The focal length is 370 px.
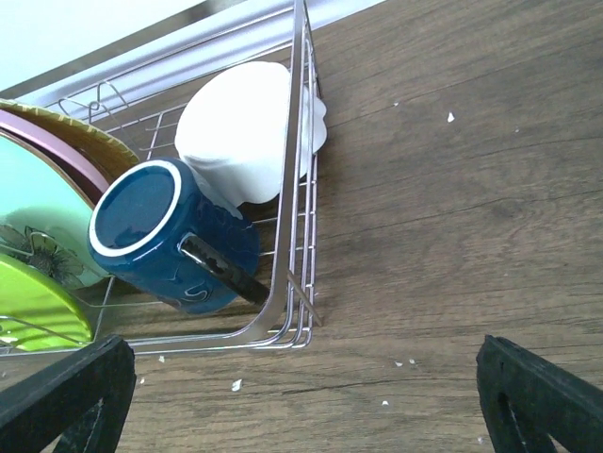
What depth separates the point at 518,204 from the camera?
0.828 ft

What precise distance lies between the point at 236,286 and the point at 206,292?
36mm

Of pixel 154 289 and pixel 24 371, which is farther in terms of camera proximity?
pixel 24 371

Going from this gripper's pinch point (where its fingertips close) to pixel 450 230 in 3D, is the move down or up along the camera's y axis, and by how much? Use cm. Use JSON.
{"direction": "up", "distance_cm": 3.1}

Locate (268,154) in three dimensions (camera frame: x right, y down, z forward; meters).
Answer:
(-0.025, -0.056, 0.286)

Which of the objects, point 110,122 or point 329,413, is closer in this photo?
point 329,413

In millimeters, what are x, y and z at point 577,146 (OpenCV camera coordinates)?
(195, -56, 255)

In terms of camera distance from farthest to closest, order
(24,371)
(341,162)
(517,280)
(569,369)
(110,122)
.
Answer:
1. (110,122)
2. (24,371)
3. (341,162)
4. (517,280)
5. (569,369)

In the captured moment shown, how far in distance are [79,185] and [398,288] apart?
0.812ft

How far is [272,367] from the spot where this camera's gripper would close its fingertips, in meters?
0.184

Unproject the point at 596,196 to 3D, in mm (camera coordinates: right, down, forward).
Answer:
(192, -19, 235)

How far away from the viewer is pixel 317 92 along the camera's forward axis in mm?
374

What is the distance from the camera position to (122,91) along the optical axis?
48.9 centimetres

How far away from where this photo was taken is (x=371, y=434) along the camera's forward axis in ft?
0.726

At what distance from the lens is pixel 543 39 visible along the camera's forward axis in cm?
30.9

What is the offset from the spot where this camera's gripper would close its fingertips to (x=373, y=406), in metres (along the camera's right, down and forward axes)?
(0.045, 0.078, 0.133)

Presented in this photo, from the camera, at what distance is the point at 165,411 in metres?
0.281

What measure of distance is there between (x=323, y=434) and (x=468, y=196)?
19.2cm

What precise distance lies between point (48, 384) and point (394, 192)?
0.869 ft

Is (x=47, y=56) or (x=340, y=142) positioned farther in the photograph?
(x=47, y=56)

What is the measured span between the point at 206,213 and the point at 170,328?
0.138 meters

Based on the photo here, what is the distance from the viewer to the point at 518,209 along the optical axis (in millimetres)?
251

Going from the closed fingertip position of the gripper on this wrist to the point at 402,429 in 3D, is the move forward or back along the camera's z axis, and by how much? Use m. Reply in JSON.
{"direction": "forward", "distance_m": 0.121}

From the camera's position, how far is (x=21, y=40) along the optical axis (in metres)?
0.429

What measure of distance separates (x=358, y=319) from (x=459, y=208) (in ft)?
0.359

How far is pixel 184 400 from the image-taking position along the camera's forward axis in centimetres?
27.9

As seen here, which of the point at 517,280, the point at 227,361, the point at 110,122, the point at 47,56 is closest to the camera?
the point at 517,280
